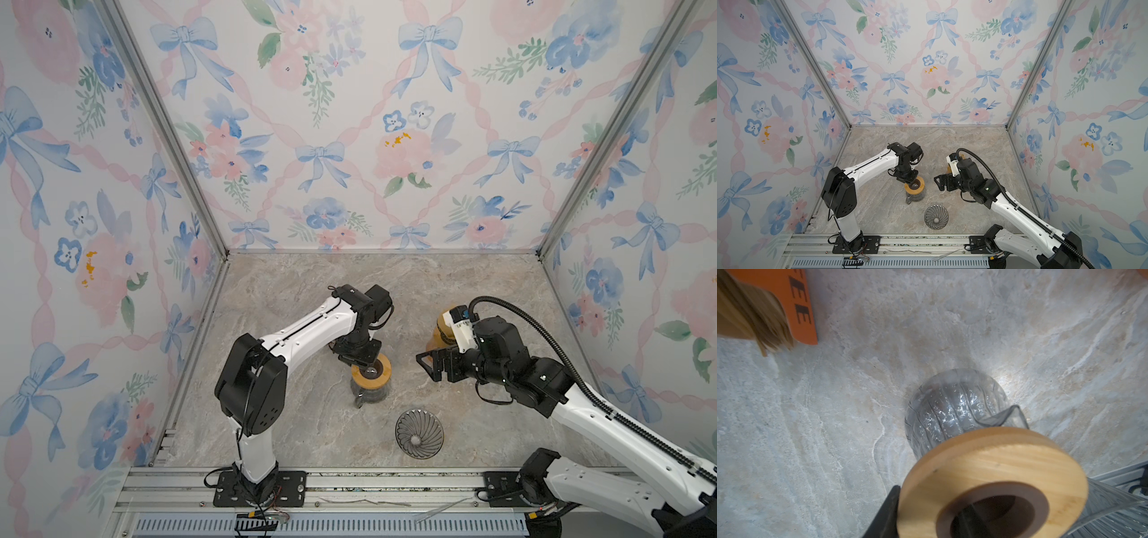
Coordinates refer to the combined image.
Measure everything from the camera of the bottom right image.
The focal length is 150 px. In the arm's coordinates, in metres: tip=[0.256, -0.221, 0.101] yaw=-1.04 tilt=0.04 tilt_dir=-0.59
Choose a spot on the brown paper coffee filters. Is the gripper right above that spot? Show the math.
Brown paper coffee filters: pixel (751, 313)
Where the gripper would land: (927, 493)
Gap right in the image ≈ -0.099 m
Gap up in the image ≈ 0.095 m
Image right, in the arm's axes = (cos(yaw), sin(yaw)) = (cos(-1.04), sin(-1.04)) = (0.506, -0.862)
Image up, in the arm's axes = (-sin(yaw), cos(yaw)) = (0.862, 0.506)
Move = gap right × image right + gap up × image up = -0.099 × (0.506, -0.862) + 0.095 × (0.862, 0.506) = (0.032, 0.133) m
New position = tip + move = (0.256, -0.221) + (0.032, 0.133) = (0.288, -0.088) m
Length of the move = √(0.032² + 0.133²) = 0.137 m
Lined up (within 0.02 m)? 0.137 ≥ 0.02, so no
